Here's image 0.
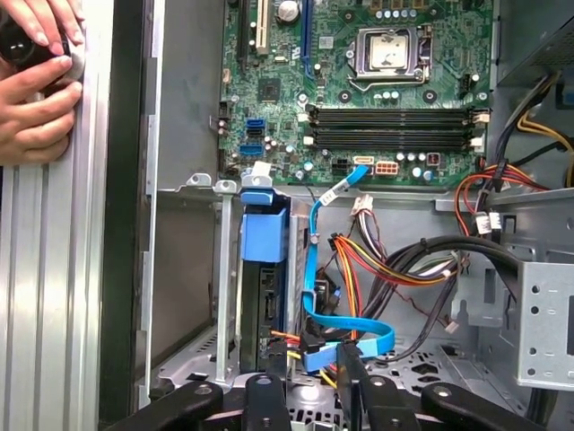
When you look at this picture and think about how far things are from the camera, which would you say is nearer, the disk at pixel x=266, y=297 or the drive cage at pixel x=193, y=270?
the disk
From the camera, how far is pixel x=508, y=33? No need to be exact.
305 mm
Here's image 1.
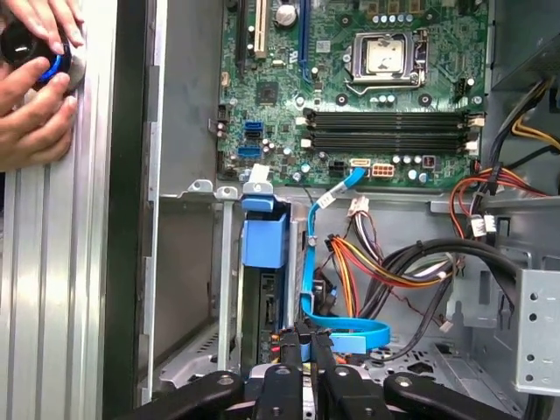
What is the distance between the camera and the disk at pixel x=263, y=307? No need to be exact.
204 mm
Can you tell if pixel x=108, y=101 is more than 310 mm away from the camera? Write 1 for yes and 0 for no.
1
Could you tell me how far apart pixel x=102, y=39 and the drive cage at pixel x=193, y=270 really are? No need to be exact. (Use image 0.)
290 mm
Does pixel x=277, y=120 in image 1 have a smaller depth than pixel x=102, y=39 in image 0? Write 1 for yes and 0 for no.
1
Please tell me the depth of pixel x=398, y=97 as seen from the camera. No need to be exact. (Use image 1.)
323 mm
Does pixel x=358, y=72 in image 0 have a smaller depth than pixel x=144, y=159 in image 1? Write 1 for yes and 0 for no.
0
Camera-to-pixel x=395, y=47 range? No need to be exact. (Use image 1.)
319 mm
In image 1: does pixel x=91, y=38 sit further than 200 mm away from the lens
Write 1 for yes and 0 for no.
1
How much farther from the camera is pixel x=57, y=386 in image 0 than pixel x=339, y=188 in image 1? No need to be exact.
124 mm
